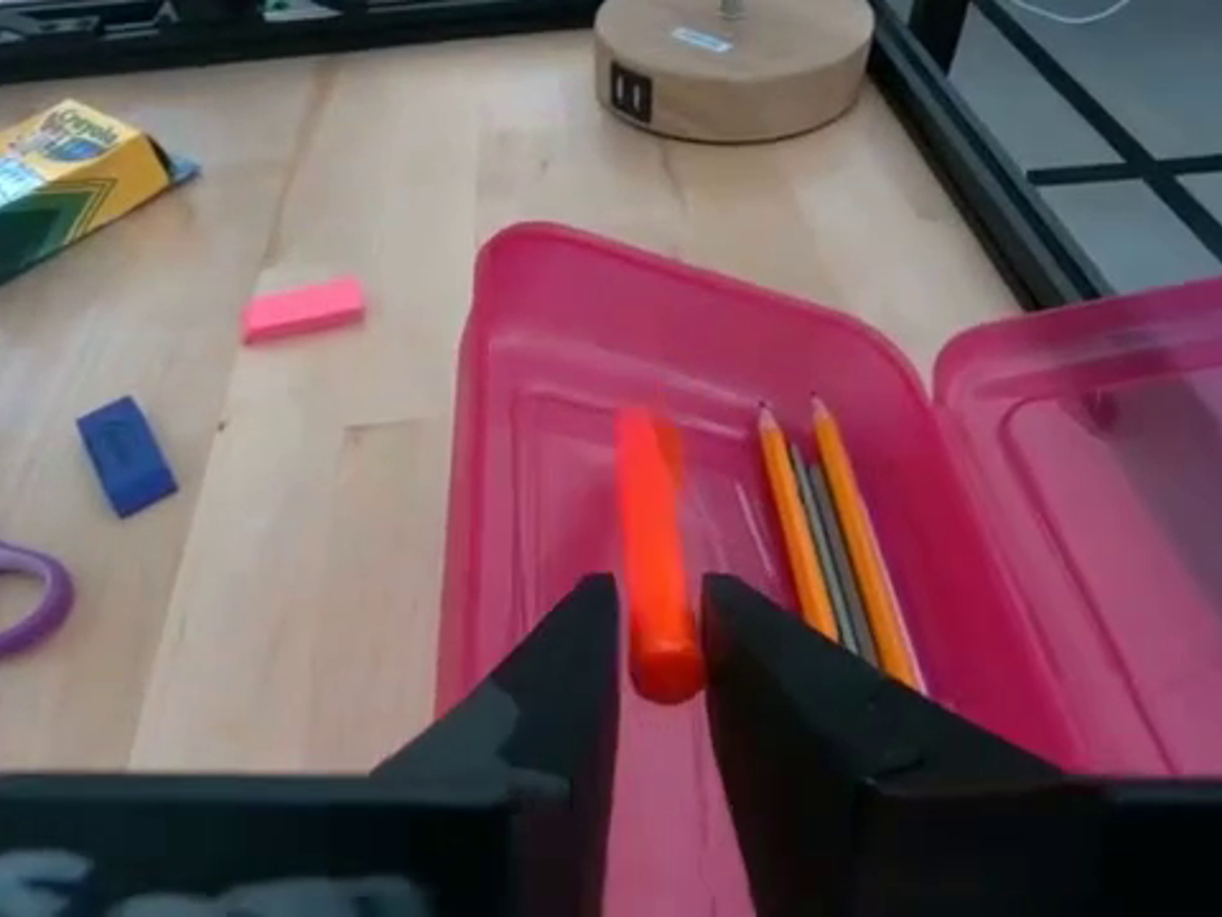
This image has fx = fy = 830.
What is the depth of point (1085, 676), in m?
0.186
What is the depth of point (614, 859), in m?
0.194
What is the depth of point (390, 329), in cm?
32.3
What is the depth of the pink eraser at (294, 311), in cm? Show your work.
Real span ≈ 4.7 cm
Endpoints: (242, 323), (361, 297)
Span in pixels = √((361 - 242)² + (323 - 297)²) = 122 px
Depth = focal length × real span / span in pixels = 830 × 4.7 / 122 = 32.0 cm
